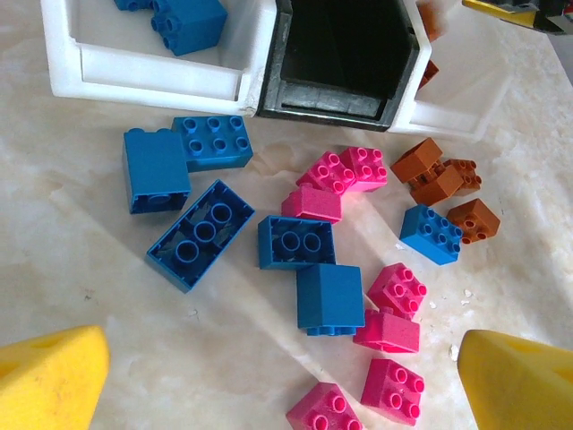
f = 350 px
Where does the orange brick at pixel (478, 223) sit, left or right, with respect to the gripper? Right
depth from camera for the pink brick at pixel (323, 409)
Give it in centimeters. ~20.4cm
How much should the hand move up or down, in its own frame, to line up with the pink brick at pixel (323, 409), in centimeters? Down by 11.8cm
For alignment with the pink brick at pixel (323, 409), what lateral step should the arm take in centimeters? Right by 2.4cm
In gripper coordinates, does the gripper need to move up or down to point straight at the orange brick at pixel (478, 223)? Down
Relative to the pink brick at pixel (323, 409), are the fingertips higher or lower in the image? Higher
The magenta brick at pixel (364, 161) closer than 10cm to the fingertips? Nope
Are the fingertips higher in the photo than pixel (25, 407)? Yep
